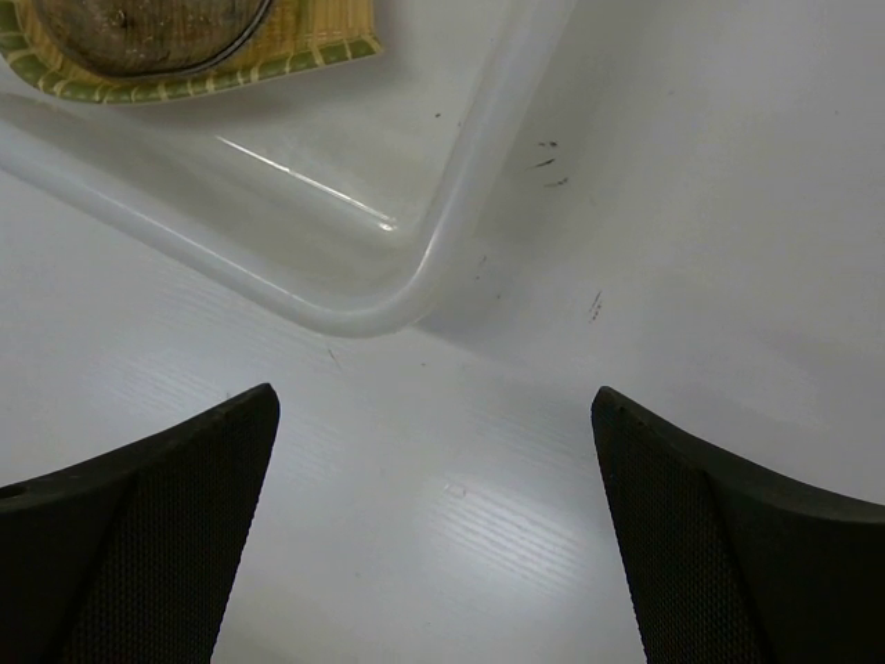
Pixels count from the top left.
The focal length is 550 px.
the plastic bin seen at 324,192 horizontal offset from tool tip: Left 7.3 centimetres.
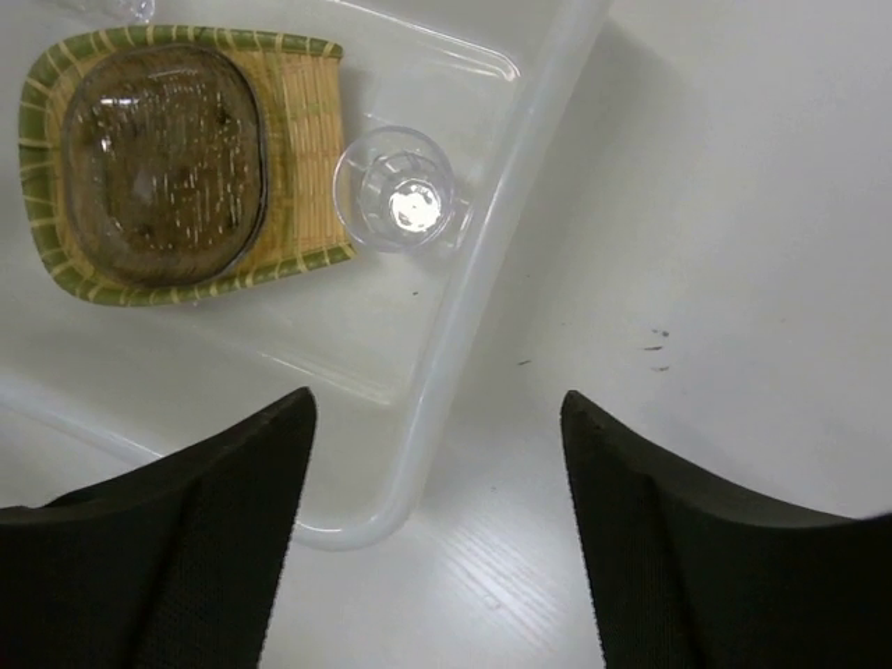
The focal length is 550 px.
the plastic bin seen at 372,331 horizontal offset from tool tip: Left 5.2 centimetres.
